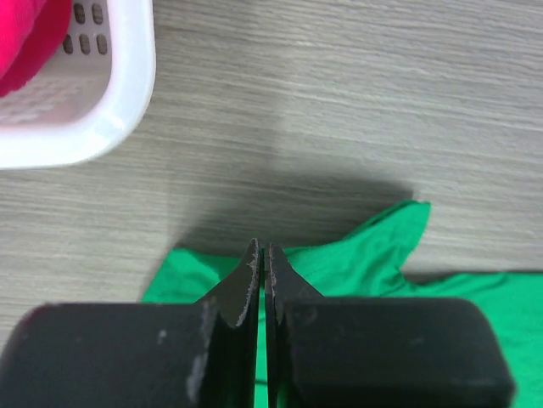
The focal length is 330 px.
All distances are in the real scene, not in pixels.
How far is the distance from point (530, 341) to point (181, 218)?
1.078ft

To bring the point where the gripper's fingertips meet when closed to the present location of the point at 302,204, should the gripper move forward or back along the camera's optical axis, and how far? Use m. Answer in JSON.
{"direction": "forward", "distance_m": 0.092}

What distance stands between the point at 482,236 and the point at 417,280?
2.45 inches

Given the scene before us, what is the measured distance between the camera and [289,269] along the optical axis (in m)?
0.106

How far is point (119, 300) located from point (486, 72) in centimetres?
31.1

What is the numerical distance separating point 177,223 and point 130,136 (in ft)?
0.219

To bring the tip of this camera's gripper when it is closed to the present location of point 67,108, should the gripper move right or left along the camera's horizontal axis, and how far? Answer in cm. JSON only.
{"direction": "left", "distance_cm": 7.9}

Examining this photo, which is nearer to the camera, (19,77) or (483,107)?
(19,77)

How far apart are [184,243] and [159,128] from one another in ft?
0.269

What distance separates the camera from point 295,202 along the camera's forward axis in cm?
24.1

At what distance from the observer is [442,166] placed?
244 mm

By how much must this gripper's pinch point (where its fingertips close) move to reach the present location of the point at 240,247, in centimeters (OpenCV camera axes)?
(-2.0, 1.3, 9.8)

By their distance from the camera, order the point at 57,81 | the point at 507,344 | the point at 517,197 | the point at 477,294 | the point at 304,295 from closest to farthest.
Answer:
1. the point at 304,295
2. the point at 57,81
3. the point at 517,197
4. the point at 477,294
5. the point at 507,344

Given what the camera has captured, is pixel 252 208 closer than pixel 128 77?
No

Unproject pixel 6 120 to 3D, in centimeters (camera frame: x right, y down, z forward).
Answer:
(-9.6, -3.1, 11.9)

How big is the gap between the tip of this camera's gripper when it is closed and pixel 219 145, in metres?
0.100

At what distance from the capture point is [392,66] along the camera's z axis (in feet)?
0.718

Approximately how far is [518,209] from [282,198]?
0.623 ft

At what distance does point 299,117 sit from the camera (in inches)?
8.77

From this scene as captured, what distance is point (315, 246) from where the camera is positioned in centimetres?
25.2

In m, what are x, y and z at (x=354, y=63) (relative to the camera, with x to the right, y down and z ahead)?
(0.053, -0.093, 0.216)

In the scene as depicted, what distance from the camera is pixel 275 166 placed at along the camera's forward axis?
0.231m

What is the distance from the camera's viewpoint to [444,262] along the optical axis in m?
0.269

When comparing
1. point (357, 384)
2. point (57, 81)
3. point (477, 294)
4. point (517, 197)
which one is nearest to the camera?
point (357, 384)

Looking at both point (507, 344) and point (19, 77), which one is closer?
point (19, 77)

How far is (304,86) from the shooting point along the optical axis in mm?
217

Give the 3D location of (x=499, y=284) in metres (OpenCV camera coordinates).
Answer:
(0.192, 0.066, 0.278)
